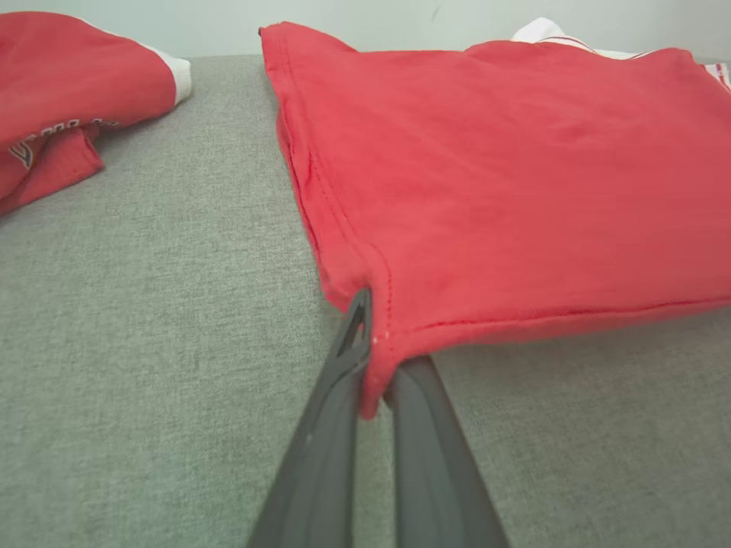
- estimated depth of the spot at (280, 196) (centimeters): 19.1
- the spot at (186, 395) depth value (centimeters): 12.9
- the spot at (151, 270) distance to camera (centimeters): 16.0
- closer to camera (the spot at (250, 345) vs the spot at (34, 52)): spot at (250, 345)
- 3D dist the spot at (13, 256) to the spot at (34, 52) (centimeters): 17.0
